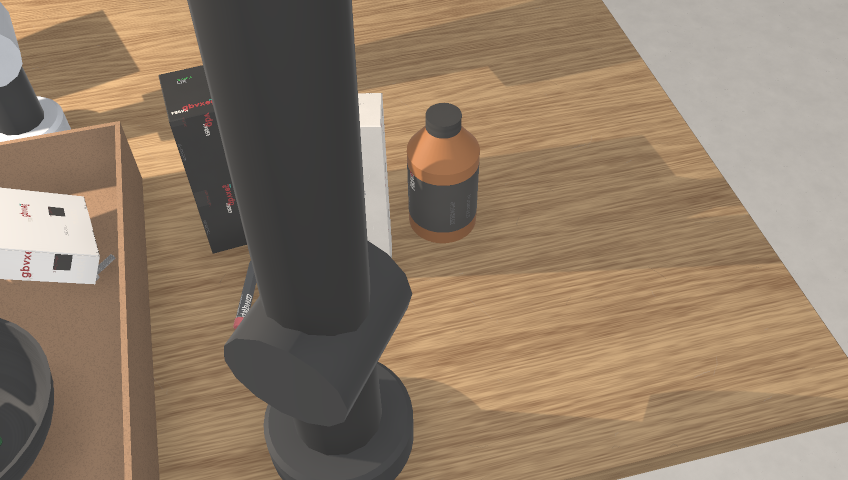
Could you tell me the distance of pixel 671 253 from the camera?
2.399 feet

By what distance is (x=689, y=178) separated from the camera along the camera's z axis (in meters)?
0.792

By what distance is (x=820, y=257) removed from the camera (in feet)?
5.877

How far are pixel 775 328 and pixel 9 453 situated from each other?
616 millimetres

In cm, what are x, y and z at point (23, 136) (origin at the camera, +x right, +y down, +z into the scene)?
(-39.2, -10.1, 79.0)

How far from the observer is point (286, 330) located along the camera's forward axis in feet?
1.484

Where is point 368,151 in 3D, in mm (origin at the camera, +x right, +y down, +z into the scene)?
(-41, -66, 598)

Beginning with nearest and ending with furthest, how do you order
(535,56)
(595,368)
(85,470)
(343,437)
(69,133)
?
(343,437)
(85,470)
(595,368)
(69,133)
(535,56)

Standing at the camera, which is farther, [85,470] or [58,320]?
[58,320]

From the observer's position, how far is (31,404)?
0.618 m

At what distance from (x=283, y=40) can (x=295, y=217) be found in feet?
0.325

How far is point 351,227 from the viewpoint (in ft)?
1.326

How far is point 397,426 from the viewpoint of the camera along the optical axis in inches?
23.01

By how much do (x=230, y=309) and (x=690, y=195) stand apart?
44.3 centimetres

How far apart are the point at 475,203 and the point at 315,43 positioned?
432 millimetres

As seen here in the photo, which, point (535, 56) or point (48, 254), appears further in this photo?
point (535, 56)

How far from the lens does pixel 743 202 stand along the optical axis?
1.901 meters
